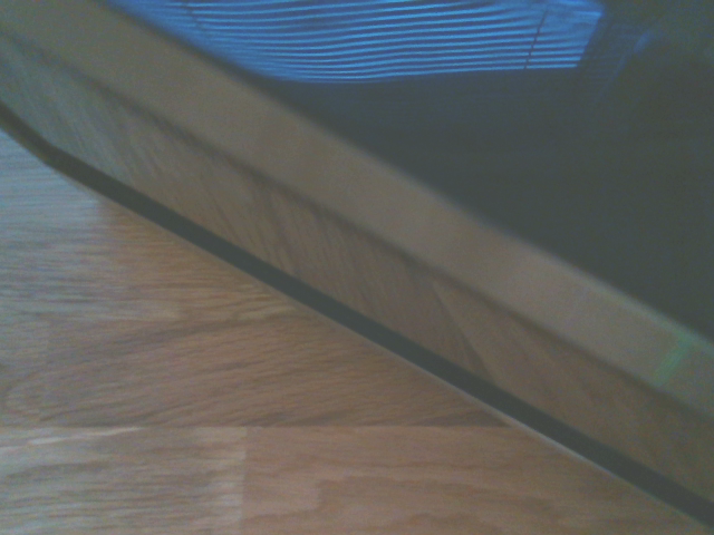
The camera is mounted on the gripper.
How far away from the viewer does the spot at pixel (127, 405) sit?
That's 382 mm.

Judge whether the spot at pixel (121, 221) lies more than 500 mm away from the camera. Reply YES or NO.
NO

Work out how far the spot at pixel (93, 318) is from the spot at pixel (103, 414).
Looks like 56 mm.

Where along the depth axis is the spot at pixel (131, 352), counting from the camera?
Depth: 391 mm.

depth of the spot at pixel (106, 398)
That's 384 mm.

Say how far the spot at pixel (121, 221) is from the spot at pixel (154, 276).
I get 42 mm.

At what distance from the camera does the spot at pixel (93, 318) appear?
Roughly 397 mm.

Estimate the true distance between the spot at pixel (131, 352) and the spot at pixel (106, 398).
That's roughly 28 mm.

